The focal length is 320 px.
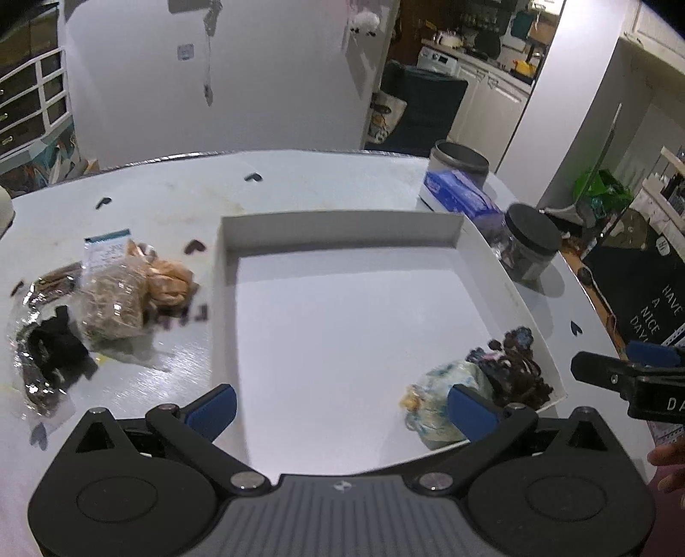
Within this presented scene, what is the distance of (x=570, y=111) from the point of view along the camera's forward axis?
107.7 centimetres

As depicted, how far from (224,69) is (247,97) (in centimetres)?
14.4

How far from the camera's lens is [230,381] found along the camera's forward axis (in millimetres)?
273

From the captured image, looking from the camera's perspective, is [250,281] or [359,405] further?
[250,281]

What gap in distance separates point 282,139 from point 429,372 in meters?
1.10

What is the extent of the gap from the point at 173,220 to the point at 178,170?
0.14m

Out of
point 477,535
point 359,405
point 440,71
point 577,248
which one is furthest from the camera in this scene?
point 440,71

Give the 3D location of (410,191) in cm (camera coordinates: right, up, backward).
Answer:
(11.7, 20.7, -50.8)

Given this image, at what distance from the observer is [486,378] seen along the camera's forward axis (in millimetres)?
272

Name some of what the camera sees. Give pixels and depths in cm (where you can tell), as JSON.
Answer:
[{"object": "grey canister", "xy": [460, 161]}, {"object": "blue tissue pack", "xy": [460, 195], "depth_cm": 42.5}, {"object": "shallow white box", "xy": [343, 225], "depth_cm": 37.7}, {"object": "black-lidded jar", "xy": [529, 247], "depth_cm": 37.1}]

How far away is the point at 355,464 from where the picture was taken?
24.7 cm

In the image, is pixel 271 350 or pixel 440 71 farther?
pixel 440 71

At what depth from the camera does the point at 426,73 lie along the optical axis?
0.98m

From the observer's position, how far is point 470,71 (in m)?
1.72

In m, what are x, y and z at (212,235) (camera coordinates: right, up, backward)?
(-0.165, 0.099, -0.378)

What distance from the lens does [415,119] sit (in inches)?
44.73

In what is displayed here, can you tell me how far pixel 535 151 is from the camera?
140.7cm

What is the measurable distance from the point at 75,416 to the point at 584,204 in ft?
6.59
